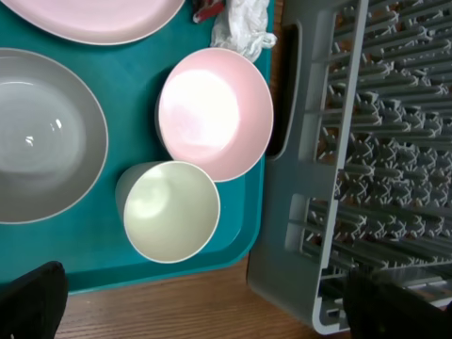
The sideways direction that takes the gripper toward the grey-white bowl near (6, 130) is left.
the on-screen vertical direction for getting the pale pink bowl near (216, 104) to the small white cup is down
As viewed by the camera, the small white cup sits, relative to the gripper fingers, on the left.
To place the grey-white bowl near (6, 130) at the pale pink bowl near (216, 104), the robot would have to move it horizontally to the right in the image.
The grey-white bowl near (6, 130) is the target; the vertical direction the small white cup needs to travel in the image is up.
